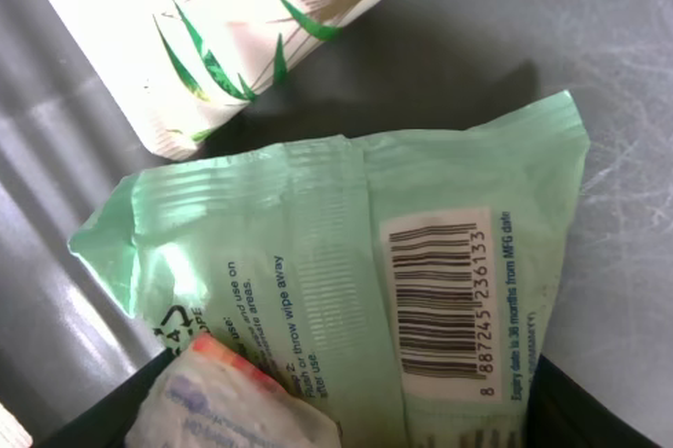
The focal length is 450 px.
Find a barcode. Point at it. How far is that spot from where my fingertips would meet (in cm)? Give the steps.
Where the fingertips would meet: at (340, 359), depth: about 9.5 cm
Barcode: at (439, 250), depth: about 6.2 cm
Forward = object depth - fingertip depth = 6.2 - 9.5 = -3.3 cm
Right of the fingertips: about 1.4 cm
Down from the fingertips: about -2.7 cm
Distance = sqrt(forward^2 + right^2 + down^2) = sqrt((-3.3)^2 + 1.4^2 + (-2.7)^2) = 4.5 cm
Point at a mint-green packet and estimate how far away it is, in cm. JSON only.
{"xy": [357, 254], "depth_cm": 6.4}
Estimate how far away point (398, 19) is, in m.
0.076
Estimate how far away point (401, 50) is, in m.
0.078
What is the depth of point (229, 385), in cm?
6.4
